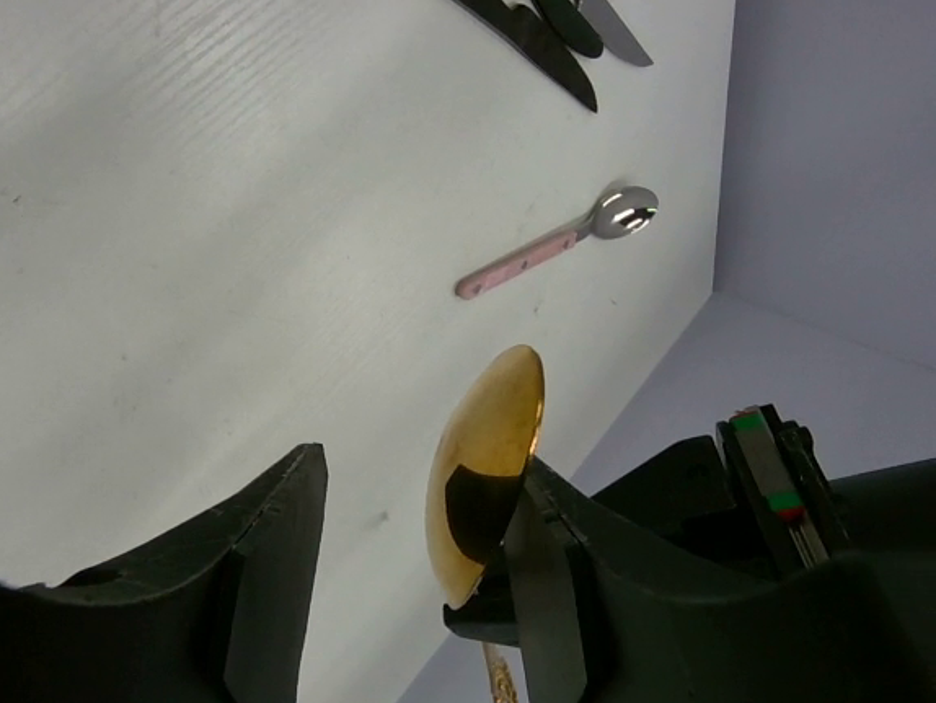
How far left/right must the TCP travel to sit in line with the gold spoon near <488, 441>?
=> right by 1.5 cm
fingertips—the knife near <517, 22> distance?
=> around 27.7 cm
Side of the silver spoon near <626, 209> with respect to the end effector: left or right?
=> right
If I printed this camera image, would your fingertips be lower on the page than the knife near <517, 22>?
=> yes
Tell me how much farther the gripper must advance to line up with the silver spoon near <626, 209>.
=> around 32.8 cm
